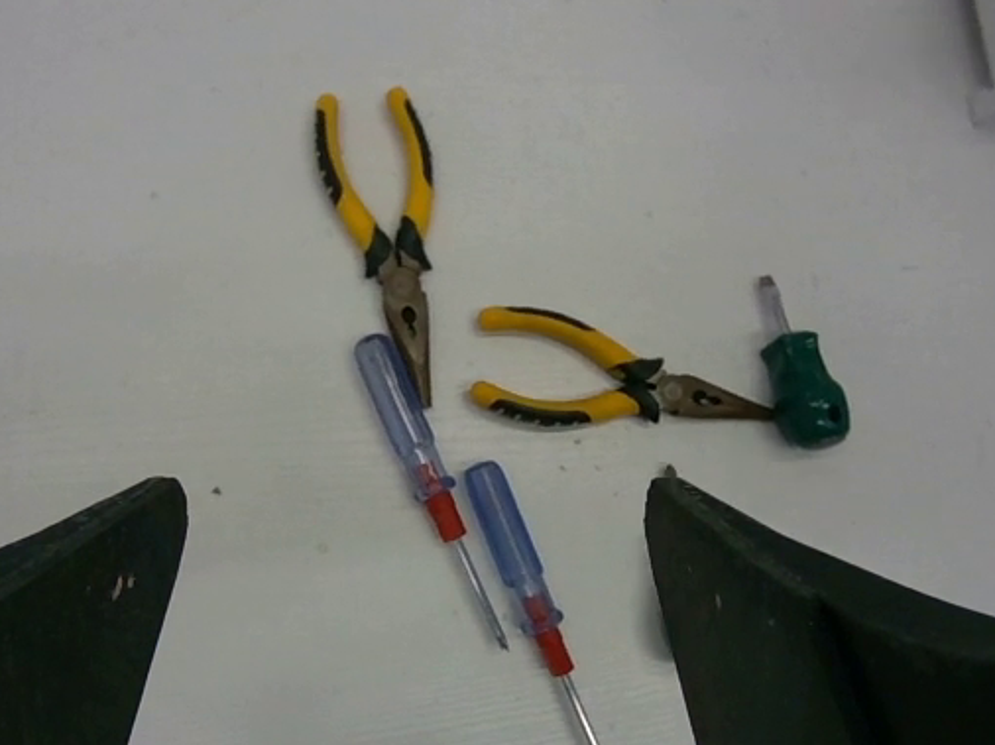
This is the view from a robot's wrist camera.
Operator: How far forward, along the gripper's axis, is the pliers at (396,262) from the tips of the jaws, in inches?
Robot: around 8.2 inches
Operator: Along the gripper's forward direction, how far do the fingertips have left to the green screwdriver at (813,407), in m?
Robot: around 0.155 meters
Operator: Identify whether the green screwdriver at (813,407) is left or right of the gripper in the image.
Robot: right
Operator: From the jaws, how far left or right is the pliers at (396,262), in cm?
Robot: left: 1.7 centimeters
